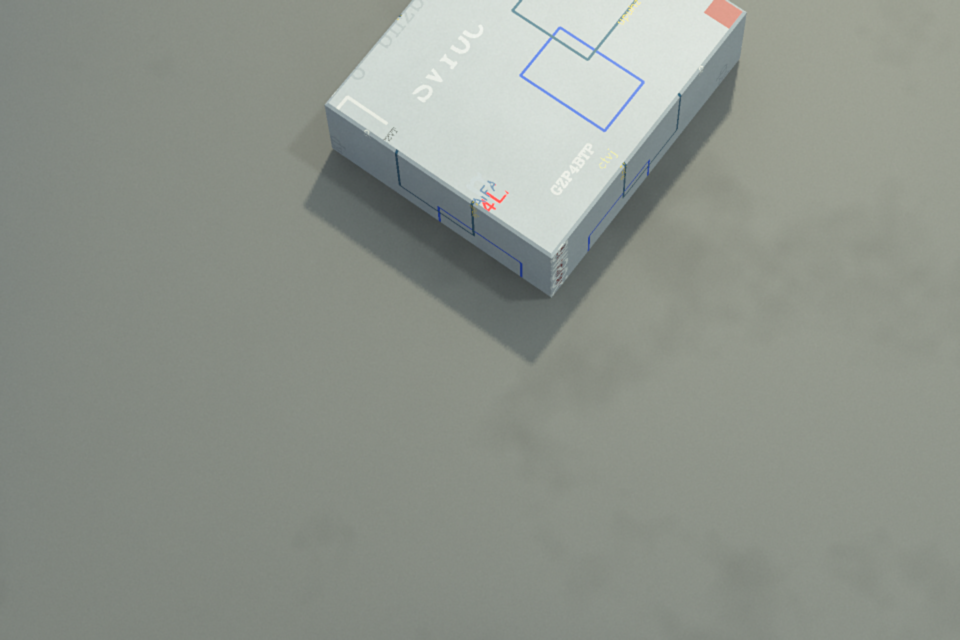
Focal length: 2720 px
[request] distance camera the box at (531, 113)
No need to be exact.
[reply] 69 centimeters
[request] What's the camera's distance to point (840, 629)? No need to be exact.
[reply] 67 centimeters
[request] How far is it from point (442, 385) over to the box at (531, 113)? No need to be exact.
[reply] 7 centimeters
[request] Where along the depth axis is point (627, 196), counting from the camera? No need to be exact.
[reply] 71 centimeters
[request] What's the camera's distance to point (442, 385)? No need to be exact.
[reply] 70 centimeters
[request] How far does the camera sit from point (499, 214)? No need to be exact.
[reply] 68 centimeters
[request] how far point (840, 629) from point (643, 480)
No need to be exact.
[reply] 6 centimeters
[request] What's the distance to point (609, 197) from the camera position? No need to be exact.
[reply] 70 centimeters
